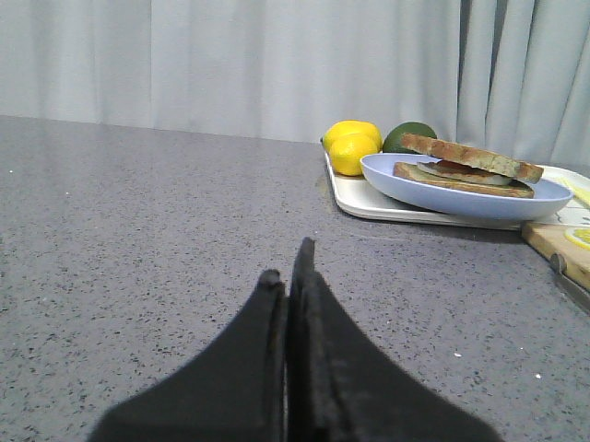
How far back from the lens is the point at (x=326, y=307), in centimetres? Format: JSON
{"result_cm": 9.7}
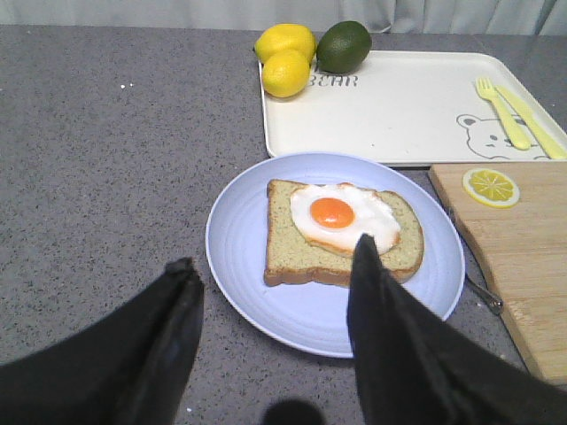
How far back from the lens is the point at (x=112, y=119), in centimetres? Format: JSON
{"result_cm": 53.0}
